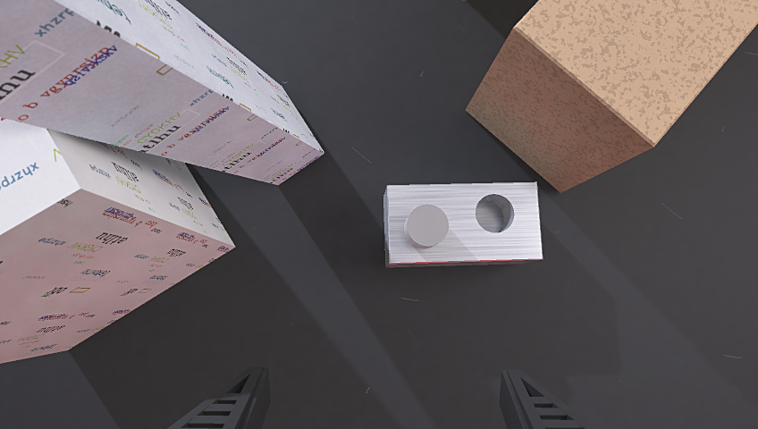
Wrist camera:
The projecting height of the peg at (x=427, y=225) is 13 mm.
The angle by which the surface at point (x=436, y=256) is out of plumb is 90 degrees.
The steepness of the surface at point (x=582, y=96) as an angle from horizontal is 90 degrees.
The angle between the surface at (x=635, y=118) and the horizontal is 0 degrees.
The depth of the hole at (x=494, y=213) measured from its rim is 16 mm.
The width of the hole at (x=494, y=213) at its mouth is 17 mm.
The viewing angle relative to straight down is 9 degrees.
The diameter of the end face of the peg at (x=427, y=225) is 17 mm.
